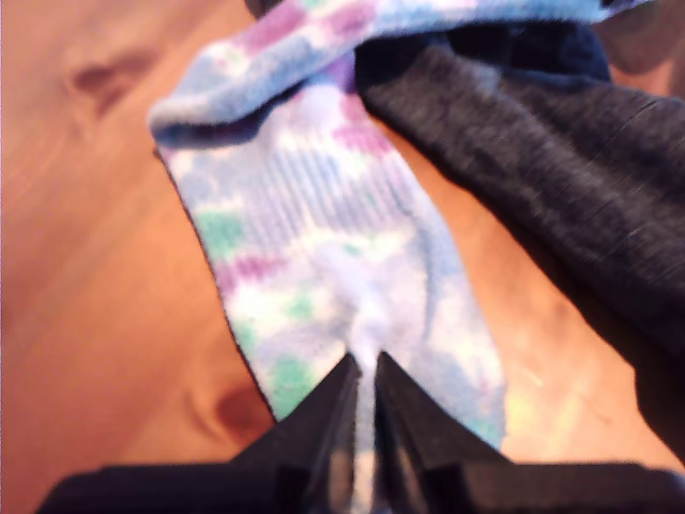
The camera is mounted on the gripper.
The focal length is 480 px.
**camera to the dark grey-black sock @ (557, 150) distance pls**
0.140 m

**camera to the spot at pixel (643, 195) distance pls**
0.130 m

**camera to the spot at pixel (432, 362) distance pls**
0.124 m

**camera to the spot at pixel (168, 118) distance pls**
0.163 m

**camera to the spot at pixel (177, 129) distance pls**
0.168 m

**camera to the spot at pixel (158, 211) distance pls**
0.162 m

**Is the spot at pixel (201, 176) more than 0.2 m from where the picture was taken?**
no

